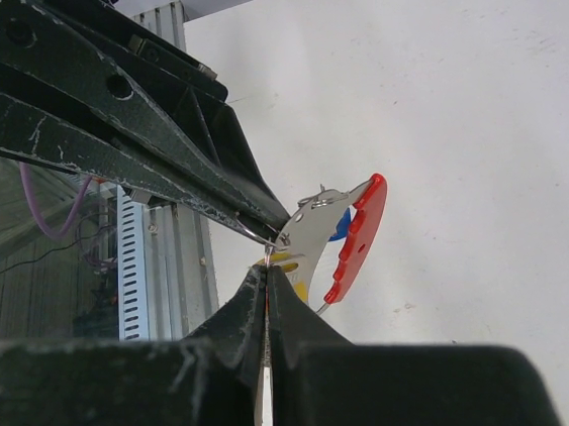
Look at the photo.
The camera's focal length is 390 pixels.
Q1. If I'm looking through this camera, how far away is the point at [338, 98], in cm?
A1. 54.6 cm

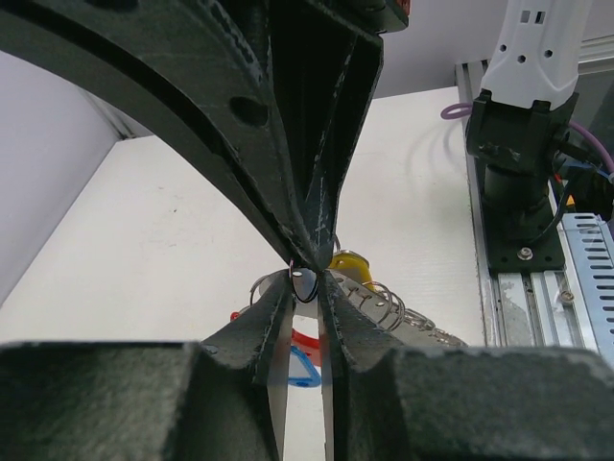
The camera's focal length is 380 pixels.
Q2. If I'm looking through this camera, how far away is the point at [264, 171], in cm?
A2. 9.6 cm

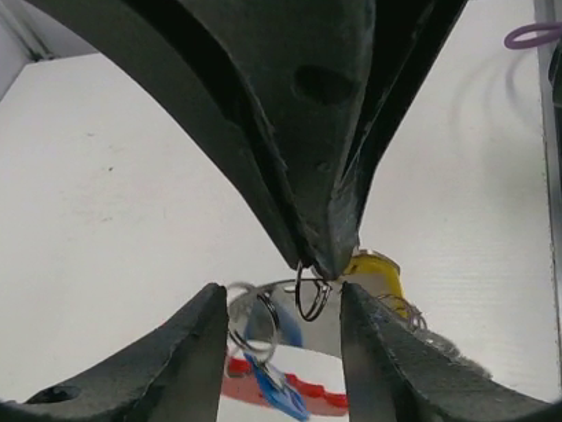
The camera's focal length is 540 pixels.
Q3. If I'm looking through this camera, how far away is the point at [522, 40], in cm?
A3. 52.8 cm

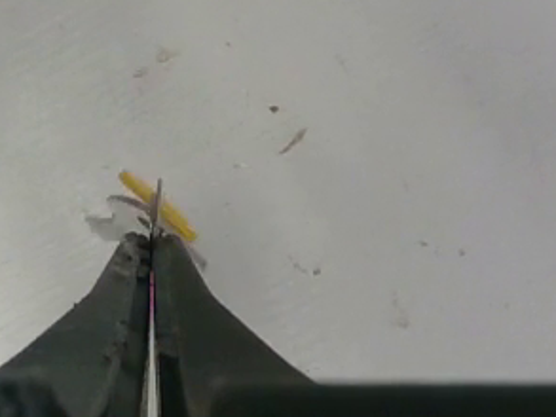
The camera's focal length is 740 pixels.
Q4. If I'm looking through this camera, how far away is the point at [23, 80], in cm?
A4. 31.2 cm

